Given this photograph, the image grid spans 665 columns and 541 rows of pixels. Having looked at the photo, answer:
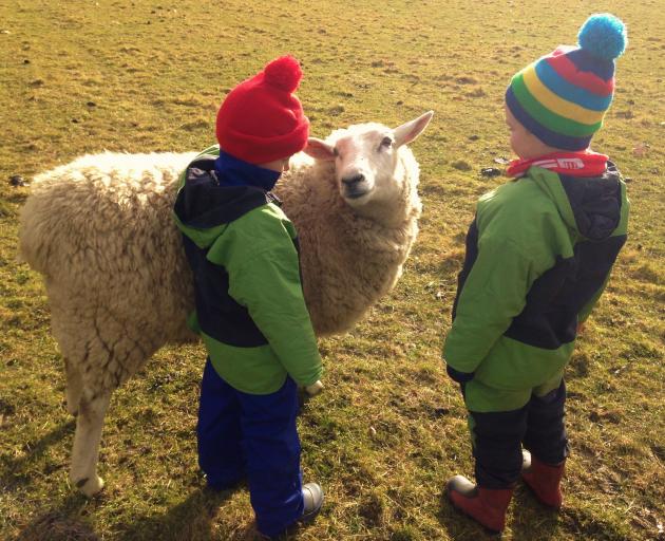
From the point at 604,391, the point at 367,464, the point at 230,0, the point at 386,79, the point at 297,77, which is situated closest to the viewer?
the point at 297,77

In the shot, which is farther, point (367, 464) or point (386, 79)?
point (386, 79)

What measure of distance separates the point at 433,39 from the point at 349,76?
505 centimetres

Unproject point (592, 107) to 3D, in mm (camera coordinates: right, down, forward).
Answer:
(1088, -682, 2203)

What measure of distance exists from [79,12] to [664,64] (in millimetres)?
15271

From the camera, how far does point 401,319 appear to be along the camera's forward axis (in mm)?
4789

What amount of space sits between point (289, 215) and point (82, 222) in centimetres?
122

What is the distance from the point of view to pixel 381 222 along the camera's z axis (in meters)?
3.58

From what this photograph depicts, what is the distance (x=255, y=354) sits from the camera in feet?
8.00

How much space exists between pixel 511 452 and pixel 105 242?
242 centimetres

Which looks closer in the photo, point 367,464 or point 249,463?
point 249,463

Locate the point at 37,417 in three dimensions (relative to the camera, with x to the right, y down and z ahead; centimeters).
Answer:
(-198, 99, 354)

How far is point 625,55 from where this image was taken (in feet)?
46.6

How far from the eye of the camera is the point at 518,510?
3.08 metres

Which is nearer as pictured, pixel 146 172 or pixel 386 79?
pixel 146 172

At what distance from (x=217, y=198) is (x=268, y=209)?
23cm

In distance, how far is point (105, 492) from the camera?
122 inches

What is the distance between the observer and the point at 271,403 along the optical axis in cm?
254

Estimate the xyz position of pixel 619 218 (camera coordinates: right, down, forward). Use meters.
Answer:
(1.25, -0.23, 2.29)

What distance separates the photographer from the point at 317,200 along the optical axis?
3488mm

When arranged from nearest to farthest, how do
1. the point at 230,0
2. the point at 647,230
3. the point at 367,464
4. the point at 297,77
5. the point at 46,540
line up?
the point at 297,77, the point at 46,540, the point at 367,464, the point at 647,230, the point at 230,0

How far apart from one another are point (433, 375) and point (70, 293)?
2638 millimetres

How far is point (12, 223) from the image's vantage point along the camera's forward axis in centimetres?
541
